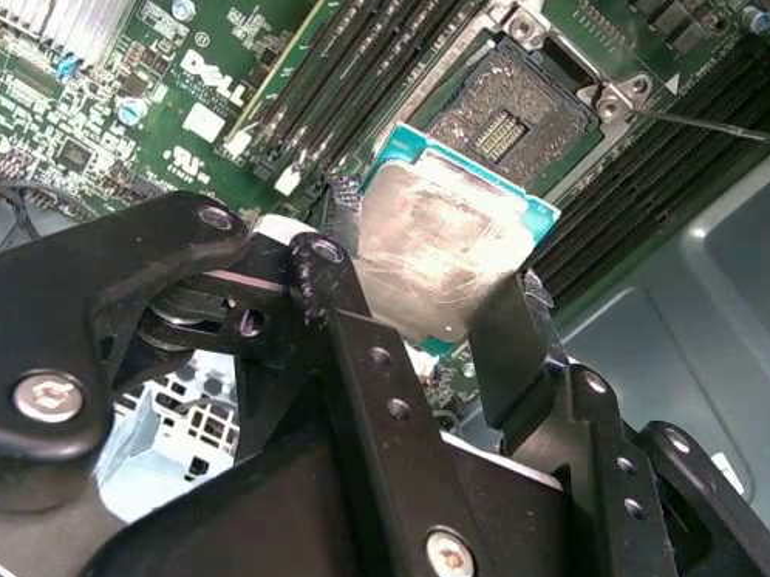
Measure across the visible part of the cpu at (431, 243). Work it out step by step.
Real size ≈ 3.9 cm
Edge pixels: (361, 201), (496, 282)
Apparent size = √((496 − 361)² + (282 − 201)²) = 157 px
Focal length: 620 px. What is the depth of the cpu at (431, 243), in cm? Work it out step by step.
Distance = focal length × real size / apparent size = 620 × 3.9 / 157 = 15.4 cm
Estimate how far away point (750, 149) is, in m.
0.24
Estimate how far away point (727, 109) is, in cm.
23.4
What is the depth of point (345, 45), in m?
0.22
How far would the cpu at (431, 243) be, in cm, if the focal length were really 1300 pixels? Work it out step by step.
Distance = focal length × real size / apparent size = 1300 × 3.9 / 157 = 32.3 cm
